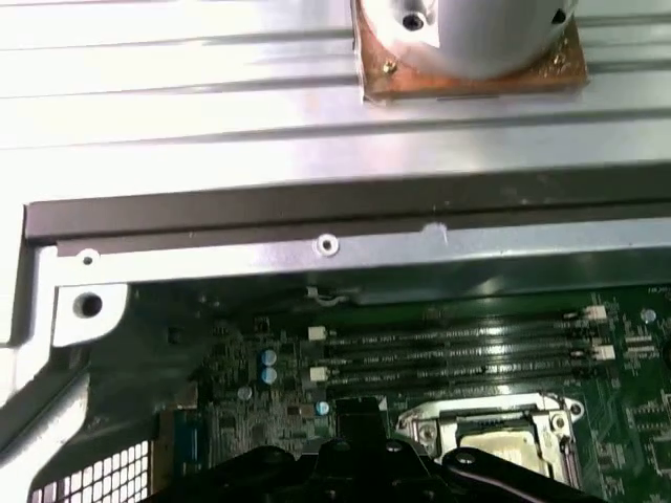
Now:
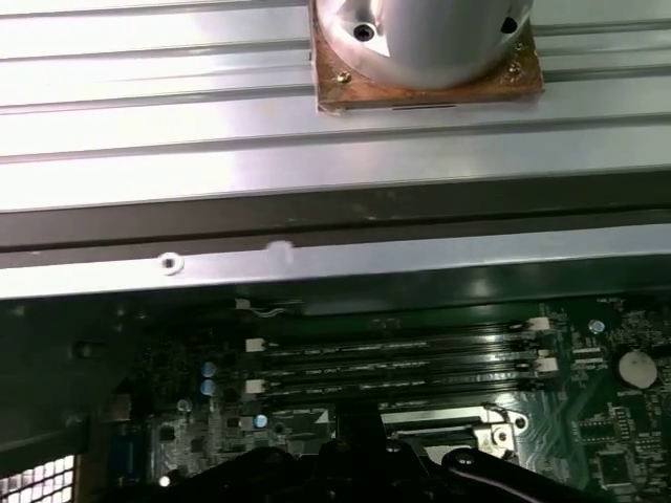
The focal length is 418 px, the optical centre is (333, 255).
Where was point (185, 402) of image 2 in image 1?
[245, 390]
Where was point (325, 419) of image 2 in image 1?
[384, 407]
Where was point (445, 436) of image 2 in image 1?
[502, 422]
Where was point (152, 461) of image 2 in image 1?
[210, 448]
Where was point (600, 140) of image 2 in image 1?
[644, 132]
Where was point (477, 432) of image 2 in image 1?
[535, 418]
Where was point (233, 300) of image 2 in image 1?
[304, 288]
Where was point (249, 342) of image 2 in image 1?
[310, 330]
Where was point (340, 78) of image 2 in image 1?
[386, 68]
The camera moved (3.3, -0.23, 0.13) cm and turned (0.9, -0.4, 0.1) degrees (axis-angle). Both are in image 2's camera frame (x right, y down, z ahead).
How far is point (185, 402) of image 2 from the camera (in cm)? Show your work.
Same point in image 1: (245, 390)
Lens distortion: small
Without the rotation = (245, 390) rotated by (-0.9, 0.4, -0.1) degrees = (248, 397)
Shift in x = 248 − 185 = 63 px
Pixels from centre = 248 − 333 = -85 px
Depth = (focal length × move right − pixels from centre × move ahead) ÷ shift = (418 × 3.3 − (-85) × 0.13) ÷ 63 = (1379.4 − (-11.05)) ÷ 63 = 1390.45 ÷ 63 = 22.1 cm
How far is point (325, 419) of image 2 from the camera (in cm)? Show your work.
Same point in image 1: (384, 407)
Lens distortion: small
Without the rotation = (384, 407) rotated by (-0.9, 0.4, -0.1) degrees = (388, 415)
Shift in x = 388 − 325 = 63 px
Pixels from centre = 388 − 333 = 55 px
Depth = (focal length × move right − pixels from centre × move ahead) ÷ shift = (418 × 3.3 − 55 × 0.13) ÷ 63 = (1379.4 − 7.15) ÷ 63 = 1372.25 ÷ 63 = 21.8 cm
